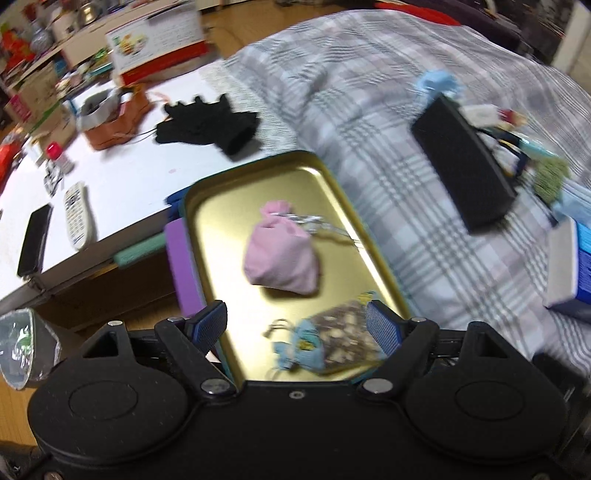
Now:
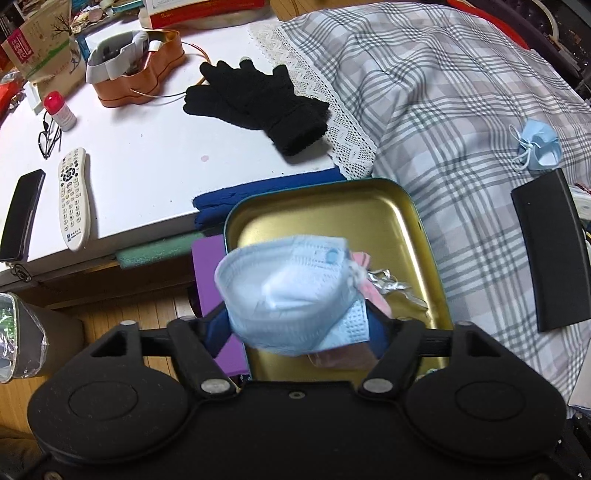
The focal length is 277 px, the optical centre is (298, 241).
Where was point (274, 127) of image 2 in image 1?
[220, 139]
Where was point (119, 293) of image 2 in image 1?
[123, 310]
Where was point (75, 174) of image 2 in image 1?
[77, 199]
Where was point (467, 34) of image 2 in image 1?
[373, 26]
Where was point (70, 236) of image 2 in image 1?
[76, 239]
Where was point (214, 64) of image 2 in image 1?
[173, 104]
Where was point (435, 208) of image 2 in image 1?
[340, 159]
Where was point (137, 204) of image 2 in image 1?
[125, 212]
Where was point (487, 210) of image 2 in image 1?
[383, 146]
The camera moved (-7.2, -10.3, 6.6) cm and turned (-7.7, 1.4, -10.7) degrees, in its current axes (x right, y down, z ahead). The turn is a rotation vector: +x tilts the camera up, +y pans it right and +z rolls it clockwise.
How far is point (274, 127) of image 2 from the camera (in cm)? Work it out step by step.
Match in image 1: (220, 139)
Lens distortion: too large to triangulate
Depth ≈ 30.6 cm
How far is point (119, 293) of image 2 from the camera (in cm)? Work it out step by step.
Match in image 1: (123, 310)
Lens distortion: too large to triangulate
Depth ≈ 50.3 cm
